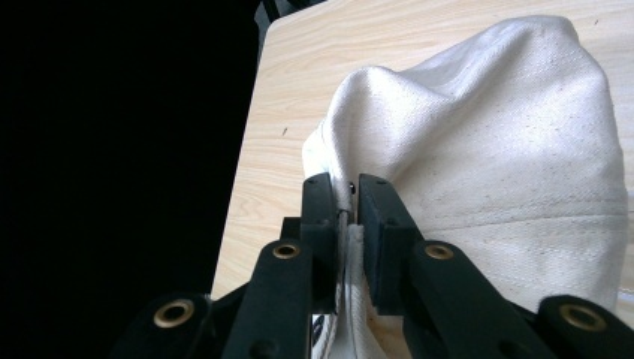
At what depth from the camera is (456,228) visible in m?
0.16

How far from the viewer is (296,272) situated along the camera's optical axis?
0.217 ft

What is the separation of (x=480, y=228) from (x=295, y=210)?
0.34 m

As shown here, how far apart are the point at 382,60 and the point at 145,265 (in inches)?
42.34

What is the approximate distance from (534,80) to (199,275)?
1339mm

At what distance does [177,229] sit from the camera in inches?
47.60

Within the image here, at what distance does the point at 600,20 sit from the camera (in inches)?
11.11

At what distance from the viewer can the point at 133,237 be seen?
1.09 m

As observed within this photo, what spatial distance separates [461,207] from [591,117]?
2.39 inches

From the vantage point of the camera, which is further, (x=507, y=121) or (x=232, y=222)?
(x=232, y=222)

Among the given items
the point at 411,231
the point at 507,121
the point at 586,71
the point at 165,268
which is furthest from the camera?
the point at 165,268

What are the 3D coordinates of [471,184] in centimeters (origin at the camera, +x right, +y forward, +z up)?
(7.3, 15.3, -0.3)

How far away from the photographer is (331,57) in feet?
1.61

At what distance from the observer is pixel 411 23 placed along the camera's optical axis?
407mm

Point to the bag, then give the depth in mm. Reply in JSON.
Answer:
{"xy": [494, 165], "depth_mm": 148}

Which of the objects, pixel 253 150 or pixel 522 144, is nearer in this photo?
pixel 522 144

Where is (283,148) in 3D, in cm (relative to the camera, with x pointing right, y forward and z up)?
(-5.3, 52.1, 4.8)

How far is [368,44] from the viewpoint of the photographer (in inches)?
17.61
